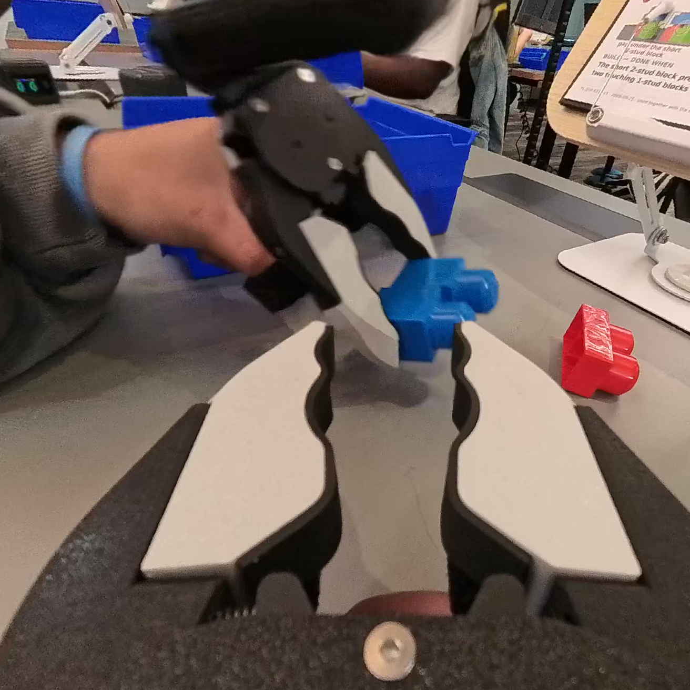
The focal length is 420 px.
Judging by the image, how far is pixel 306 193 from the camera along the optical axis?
0.200m

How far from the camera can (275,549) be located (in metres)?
0.066

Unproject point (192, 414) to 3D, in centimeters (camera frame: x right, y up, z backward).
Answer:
(-3.1, -1.5, -9.3)

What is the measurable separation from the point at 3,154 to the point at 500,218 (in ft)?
1.489

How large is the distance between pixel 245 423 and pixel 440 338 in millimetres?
152

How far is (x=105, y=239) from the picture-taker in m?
0.256

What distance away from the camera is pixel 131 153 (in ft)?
0.763

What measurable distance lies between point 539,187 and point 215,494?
2.207 ft

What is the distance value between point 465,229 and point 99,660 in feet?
1.588

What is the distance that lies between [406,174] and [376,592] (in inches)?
13.57

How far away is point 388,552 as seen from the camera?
18.0 centimetres

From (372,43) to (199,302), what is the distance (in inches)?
9.50

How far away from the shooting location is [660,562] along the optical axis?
5.6 cm

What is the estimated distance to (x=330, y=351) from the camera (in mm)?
119

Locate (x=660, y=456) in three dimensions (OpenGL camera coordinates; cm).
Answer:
(17.9, -6.3, -21.6)

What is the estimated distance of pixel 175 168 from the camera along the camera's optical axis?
0.746 ft

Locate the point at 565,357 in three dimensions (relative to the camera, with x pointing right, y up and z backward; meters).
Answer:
(0.153, -0.009, -0.274)

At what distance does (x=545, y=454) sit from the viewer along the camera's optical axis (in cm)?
7.6
